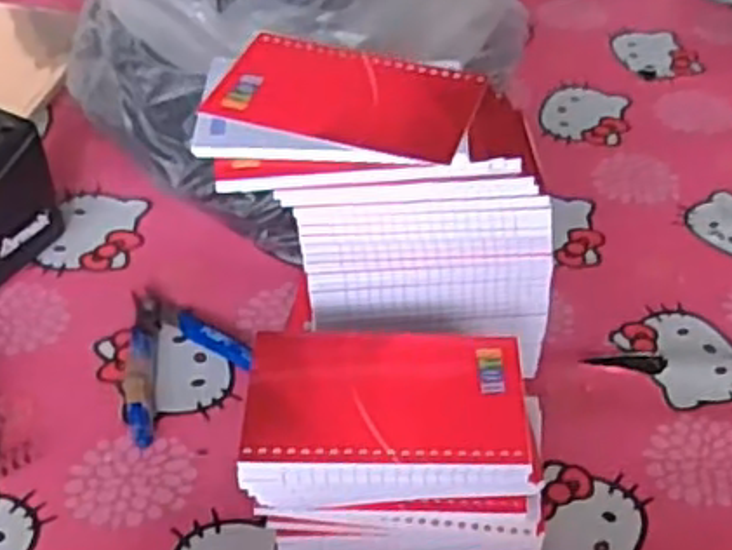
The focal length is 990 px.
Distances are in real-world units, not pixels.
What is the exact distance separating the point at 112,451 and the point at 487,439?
9.18 inches

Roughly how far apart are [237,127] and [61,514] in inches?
8.85

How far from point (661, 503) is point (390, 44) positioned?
0.30 m

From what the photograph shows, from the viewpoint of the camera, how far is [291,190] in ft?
1.61

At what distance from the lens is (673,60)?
87.3 cm

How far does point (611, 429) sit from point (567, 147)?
28.4 cm

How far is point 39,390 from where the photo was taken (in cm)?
60.1

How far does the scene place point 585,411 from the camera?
0.58 meters

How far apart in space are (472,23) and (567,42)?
0.852ft

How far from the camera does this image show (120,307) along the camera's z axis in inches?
25.70

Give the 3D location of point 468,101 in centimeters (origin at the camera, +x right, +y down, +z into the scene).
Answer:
(5.4, -8.8, 50.5)

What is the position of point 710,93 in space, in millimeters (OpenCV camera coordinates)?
(299, -157, 830)

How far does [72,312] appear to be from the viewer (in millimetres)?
650

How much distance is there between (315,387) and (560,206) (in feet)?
1.04

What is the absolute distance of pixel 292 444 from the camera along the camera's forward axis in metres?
0.45

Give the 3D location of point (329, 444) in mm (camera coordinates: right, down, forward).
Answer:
(-15, 76, 446)

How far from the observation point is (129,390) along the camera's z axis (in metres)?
0.59

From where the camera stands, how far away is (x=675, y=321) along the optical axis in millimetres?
633
